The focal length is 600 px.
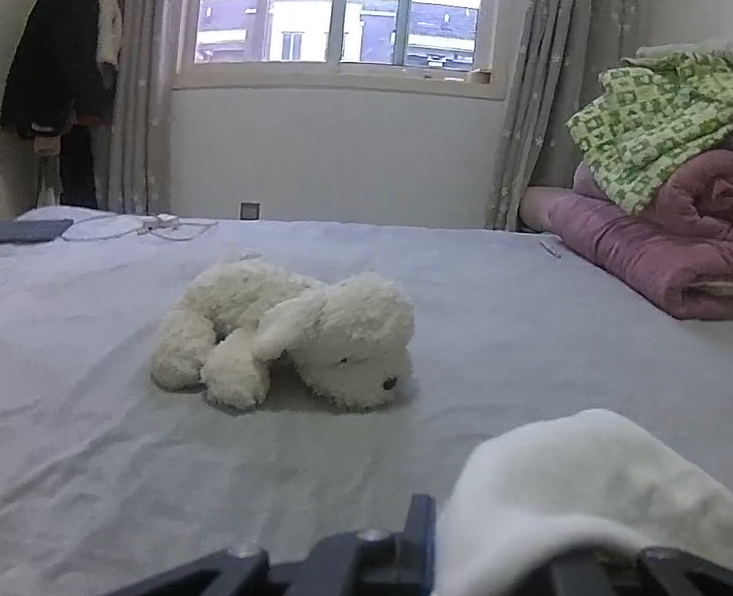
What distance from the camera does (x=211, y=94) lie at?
93.49 inches

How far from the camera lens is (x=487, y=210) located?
2.400 meters

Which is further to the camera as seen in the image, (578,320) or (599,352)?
(578,320)

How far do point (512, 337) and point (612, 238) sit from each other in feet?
1.598

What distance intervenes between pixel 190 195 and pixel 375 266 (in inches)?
64.79

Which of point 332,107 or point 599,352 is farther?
point 332,107

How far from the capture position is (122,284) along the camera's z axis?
0.914m

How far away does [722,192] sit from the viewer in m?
0.903

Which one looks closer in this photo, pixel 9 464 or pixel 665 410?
pixel 9 464

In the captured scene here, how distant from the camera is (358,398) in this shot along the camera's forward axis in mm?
554

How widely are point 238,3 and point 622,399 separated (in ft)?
8.009

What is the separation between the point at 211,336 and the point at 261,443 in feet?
0.540

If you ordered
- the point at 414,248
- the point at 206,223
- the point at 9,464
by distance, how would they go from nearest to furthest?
the point at 9,464 → the point at 414,248 → the point at 206,223

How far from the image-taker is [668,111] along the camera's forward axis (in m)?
1.075

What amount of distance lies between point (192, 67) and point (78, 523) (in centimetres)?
237.6

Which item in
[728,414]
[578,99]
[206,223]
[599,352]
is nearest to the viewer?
[728,414]

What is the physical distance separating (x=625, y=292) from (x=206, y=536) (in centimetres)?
89.4

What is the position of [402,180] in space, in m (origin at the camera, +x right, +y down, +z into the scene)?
(0.141, -0.489, 2.447)

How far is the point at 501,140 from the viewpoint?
232.3 cm

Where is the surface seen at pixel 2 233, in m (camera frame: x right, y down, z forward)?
(-0.890, -0.179, 1.259)

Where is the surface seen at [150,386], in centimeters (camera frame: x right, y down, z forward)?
(-22.0, 8.4, 57.3)

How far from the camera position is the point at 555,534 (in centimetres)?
9.5

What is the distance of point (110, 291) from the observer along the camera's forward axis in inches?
34.47
